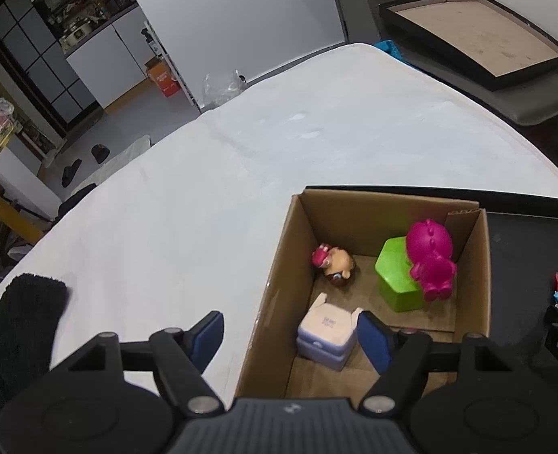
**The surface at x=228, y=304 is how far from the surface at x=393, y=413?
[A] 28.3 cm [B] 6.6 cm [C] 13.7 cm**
A

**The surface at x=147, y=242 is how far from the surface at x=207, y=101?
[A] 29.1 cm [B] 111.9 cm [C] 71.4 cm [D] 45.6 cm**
B

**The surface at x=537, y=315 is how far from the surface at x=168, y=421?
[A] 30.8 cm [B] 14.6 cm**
A

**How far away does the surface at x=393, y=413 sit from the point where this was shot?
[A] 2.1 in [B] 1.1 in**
A

